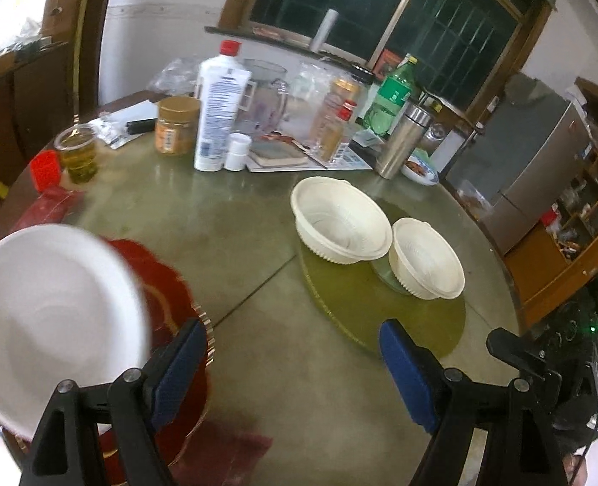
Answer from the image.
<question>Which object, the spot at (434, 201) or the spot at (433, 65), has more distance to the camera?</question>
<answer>In terms of distance to the camera, between the spot at (434, 201) and the spot at (433, 65) the larger belongs to the spot at (433, 65).</answer>
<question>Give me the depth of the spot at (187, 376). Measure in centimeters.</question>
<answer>From the lens, the spot at (187, 376) is about 8.4 centimetres away.</answer>
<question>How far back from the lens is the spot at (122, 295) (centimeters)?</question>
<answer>The camera is separated from the spot at (122, 295) by 14.8 centimetres.</answer>
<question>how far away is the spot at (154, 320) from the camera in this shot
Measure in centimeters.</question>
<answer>The estimated depth of the spot at (154, 320) from the camera is 18.1 centimetres.</answer>
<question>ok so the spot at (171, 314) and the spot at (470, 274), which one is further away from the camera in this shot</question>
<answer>Comparing how far the spot at (171, 314) and the spot at (470, 274) are from the camera, the farther is the spot at (470, 274).</answer>
